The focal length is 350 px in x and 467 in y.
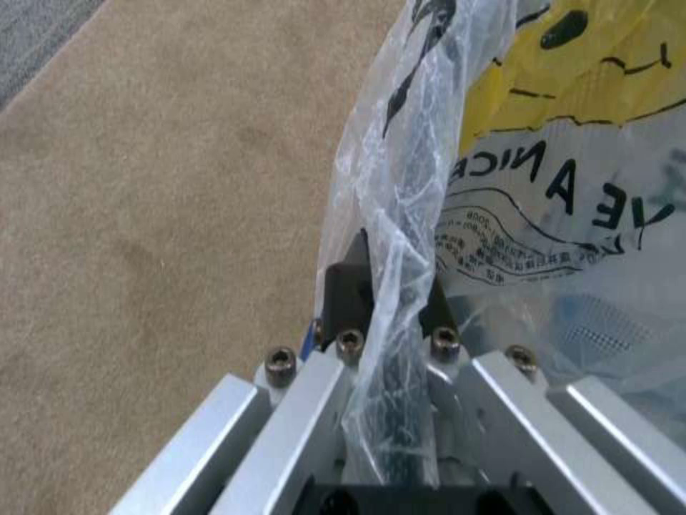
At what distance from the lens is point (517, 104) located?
180 millimetres

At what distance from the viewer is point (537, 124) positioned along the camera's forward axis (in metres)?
0.186

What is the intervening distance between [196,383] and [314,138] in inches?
12.55

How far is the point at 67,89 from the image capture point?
0.503 metres

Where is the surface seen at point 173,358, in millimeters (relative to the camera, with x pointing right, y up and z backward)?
(-205, -88, -417)

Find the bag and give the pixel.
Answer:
[400,215]

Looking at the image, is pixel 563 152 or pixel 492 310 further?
pixel 492 310

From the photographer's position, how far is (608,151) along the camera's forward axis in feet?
0.582

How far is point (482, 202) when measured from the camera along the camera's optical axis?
22.8 centimetres

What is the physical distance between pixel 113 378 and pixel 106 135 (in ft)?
0.860

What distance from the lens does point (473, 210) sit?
23.6 cm

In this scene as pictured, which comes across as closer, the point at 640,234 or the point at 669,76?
the point at 669,76

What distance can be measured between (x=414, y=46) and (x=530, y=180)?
12.9 centimetres

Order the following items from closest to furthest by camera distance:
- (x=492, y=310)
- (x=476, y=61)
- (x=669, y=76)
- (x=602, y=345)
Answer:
(x=476, y=61)
(x=669, y=76)
(x=602, y=345)
(x=492, y=310)

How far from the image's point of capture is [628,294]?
208 mm

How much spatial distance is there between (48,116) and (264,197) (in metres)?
0.313

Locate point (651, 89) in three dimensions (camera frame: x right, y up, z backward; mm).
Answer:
(136, 57, -154)

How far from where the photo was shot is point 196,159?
1.663 ft
